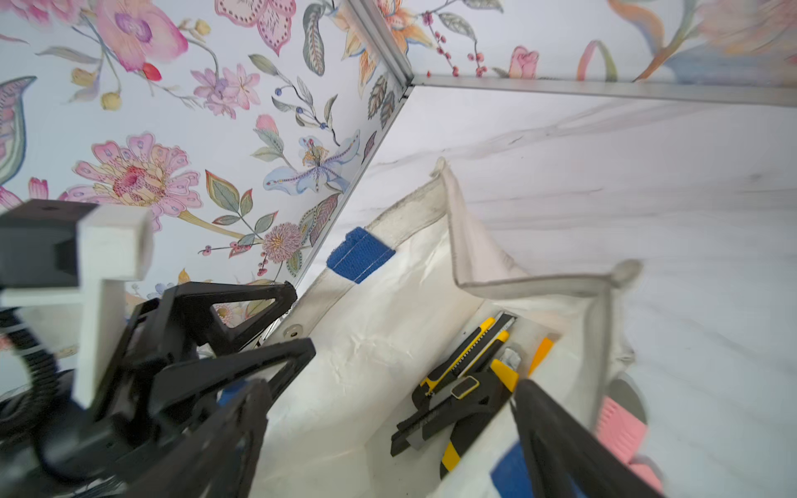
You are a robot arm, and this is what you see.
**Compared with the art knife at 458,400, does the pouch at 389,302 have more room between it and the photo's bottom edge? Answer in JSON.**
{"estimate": "yes"}

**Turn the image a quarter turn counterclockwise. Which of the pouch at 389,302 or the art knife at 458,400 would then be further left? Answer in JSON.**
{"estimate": "the pouch"}

